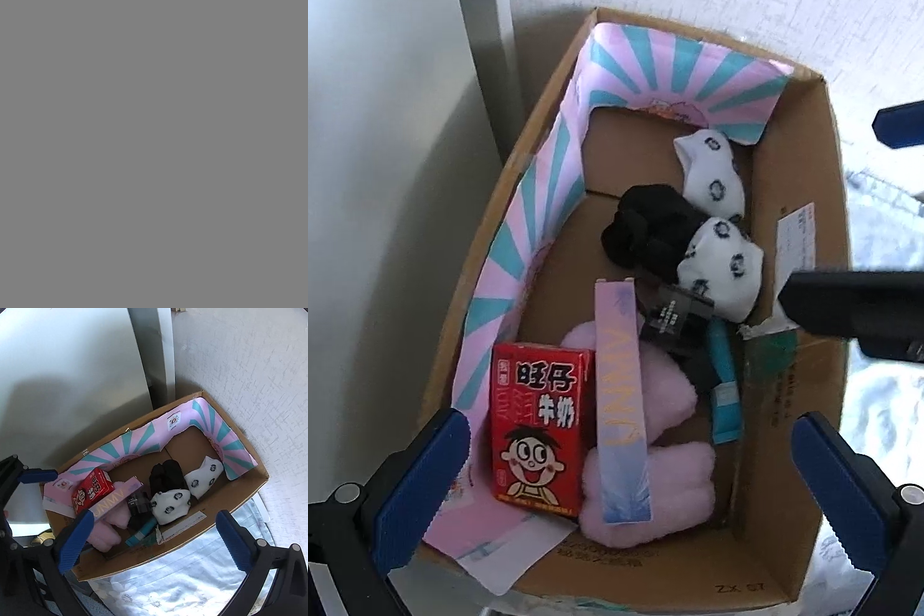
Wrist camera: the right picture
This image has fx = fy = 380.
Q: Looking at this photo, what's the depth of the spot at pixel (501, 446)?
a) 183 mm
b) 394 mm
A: a
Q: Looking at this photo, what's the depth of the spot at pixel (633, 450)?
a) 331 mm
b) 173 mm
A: b
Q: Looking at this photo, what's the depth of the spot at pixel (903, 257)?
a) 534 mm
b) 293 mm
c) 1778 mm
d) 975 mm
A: b
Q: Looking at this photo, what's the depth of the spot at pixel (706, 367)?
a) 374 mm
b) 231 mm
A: b
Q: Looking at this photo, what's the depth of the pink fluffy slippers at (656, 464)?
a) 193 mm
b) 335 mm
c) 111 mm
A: a
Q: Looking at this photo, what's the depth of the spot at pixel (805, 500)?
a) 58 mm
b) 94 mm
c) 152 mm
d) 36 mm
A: c
